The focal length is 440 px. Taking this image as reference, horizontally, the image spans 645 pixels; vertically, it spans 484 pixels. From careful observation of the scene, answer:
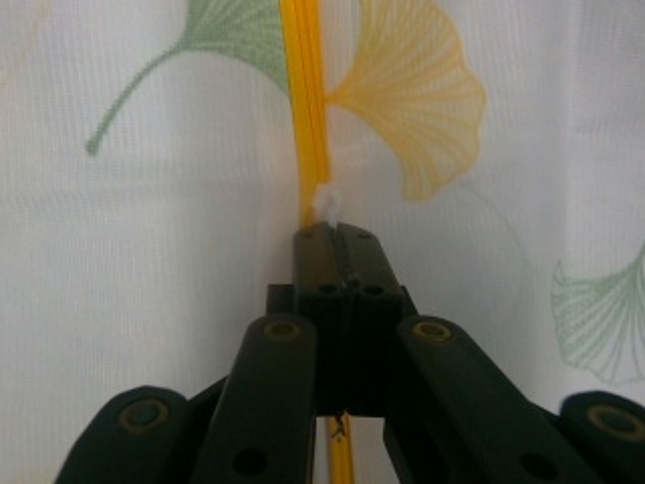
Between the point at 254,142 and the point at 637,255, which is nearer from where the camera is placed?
the point at 254,142

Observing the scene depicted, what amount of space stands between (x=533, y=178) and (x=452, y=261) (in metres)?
0.032

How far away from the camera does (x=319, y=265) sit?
8.4cm

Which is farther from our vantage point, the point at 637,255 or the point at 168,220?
the point at 637,255

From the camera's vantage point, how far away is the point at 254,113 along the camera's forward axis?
110 millimetres

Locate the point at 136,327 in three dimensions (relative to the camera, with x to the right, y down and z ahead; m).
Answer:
(-0.046, 0.021, 0.105)

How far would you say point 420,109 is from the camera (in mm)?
118

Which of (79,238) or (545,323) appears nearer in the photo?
(79,238)

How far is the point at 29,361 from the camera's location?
0.098m

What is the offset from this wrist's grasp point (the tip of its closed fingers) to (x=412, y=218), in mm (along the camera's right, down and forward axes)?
(24, -13, 6)

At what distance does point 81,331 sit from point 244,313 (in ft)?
0.131

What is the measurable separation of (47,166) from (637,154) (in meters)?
0.159

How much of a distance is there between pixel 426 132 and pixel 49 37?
0.095 meters

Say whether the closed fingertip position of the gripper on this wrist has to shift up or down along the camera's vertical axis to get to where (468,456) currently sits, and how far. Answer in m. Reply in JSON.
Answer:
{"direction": "down", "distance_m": 0.018}

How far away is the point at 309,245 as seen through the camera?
0.296 ft

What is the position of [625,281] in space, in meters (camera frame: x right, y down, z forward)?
(0.087, 0.011, 0.133)

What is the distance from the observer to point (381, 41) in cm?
11.6

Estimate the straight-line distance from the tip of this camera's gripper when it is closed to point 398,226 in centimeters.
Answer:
2.4

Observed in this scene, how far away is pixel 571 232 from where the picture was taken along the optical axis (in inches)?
5.04

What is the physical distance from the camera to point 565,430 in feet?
0.193

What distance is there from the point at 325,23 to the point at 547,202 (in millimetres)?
77

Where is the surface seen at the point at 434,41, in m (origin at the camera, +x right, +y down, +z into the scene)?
(0.030, -0.054, 0.119)

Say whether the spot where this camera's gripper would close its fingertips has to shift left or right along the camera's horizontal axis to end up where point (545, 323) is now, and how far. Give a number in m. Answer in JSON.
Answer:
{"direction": "right", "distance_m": 0.062}

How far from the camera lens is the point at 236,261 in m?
0.112

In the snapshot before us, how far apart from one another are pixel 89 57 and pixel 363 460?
114 millimetres
